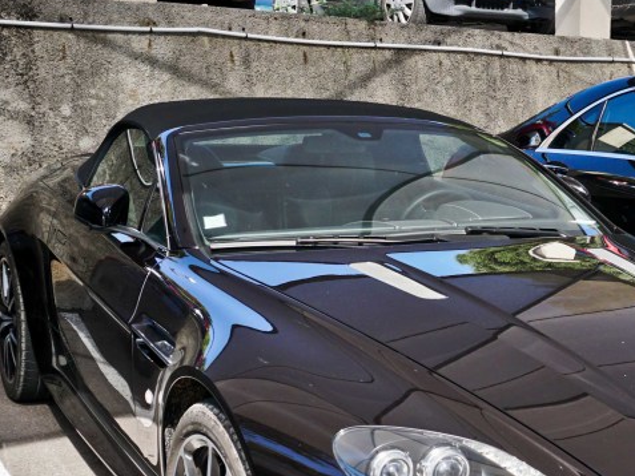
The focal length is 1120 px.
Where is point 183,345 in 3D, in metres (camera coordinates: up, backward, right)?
(-0.28, -3.00, -0.34)

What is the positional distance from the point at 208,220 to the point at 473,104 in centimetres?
521

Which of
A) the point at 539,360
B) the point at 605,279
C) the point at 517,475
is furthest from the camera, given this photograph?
the point at 605,279

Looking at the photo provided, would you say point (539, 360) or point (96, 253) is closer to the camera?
point (539, 360)

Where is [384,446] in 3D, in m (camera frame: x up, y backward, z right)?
(-0.43, -2.32, 0.14)

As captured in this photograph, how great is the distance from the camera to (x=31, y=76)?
6.97 metres

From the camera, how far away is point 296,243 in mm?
3439

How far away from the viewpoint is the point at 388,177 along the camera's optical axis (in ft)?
12.5

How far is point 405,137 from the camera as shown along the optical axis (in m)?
3.98

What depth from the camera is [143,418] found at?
324 centimetres

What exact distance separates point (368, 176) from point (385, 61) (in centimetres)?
434

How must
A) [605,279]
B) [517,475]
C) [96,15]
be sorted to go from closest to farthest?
1. [517,475]
2. [605,279]
3. [96,15]

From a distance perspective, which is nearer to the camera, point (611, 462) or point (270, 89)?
point (611, 462)

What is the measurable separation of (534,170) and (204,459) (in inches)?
74.4

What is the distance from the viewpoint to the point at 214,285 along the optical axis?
3119 mm

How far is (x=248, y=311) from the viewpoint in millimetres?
2926

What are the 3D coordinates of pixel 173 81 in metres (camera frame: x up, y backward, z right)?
(0.96, -7.35, -0.86)

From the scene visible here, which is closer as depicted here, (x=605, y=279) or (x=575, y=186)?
(x=605, y=279)

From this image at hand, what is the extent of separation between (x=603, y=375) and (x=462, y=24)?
7.43 m

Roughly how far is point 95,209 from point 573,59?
19.3 feet

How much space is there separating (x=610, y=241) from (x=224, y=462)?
171cm

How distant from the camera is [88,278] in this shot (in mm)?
3900

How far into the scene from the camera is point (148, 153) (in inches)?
155
